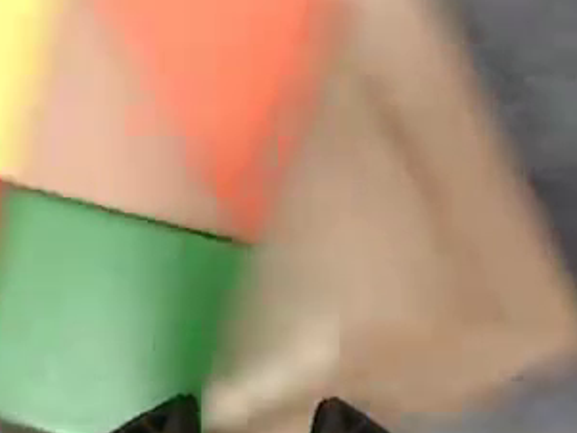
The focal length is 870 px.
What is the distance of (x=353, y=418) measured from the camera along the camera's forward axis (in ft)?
0.388

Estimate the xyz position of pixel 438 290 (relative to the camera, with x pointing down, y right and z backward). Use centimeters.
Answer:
(1.1, 2.2, -13.1)

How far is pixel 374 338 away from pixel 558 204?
0.033 meters

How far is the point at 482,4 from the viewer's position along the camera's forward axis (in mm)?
123

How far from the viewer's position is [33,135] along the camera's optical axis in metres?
0.127

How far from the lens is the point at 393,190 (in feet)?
0.422

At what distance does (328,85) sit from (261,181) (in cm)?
1.7

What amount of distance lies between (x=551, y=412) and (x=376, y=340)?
29 millimetres

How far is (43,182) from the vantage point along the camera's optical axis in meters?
0.129

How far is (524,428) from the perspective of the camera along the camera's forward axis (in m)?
0.134

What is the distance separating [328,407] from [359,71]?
0.047 m

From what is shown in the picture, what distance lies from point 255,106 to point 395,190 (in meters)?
0.024

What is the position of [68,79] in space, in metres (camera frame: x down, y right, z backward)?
(-0.020, -0.032, -0.126)

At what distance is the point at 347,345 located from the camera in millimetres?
134

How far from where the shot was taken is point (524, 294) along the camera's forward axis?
0.126 meters

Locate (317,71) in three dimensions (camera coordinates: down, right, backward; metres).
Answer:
(-0.020, 0.004, -0.125)

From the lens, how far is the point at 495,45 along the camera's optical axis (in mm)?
124

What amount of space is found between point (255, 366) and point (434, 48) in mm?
55
